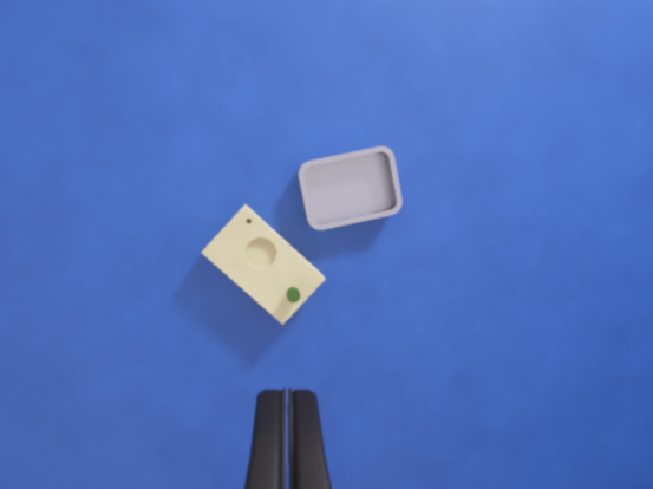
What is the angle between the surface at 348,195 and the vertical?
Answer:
Roughly 90°
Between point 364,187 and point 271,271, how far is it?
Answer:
Roughly 0.121 m
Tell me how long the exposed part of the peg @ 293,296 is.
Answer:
Roughly 0.010 m
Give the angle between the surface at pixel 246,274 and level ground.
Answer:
Roughly 0°
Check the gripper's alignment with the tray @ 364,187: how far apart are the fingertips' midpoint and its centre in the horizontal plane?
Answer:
Roughly 0.091 m
